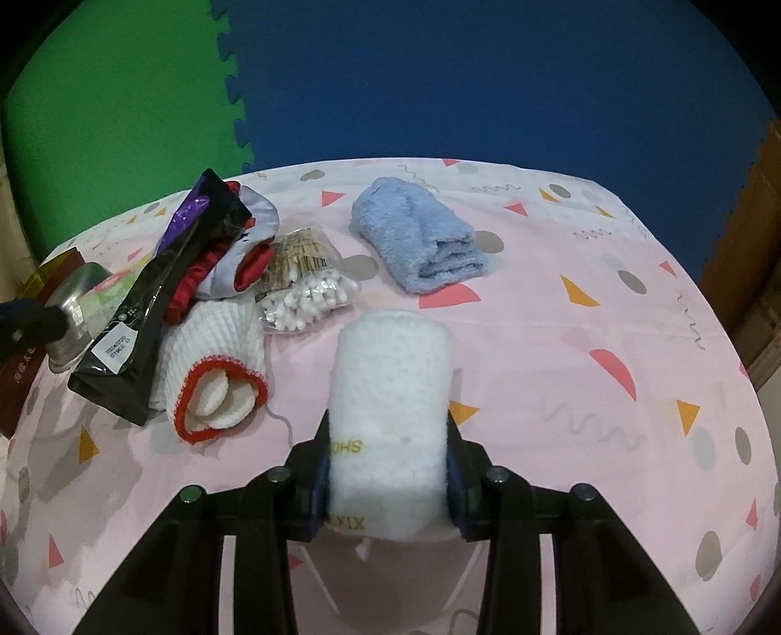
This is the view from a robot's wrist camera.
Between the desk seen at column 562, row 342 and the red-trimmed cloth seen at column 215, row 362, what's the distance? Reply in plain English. ~6.9 in
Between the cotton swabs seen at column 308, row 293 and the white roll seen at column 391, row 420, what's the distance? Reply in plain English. ~3.5 in
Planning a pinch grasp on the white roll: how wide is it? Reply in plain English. Maybe 1.5 in.
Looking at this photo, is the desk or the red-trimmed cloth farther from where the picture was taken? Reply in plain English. That's the desk.
